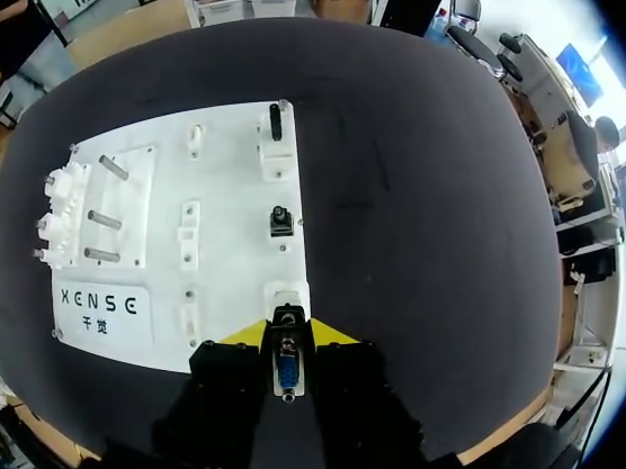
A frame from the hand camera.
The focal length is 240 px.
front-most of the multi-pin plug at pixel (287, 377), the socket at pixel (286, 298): The multi-pin plug.
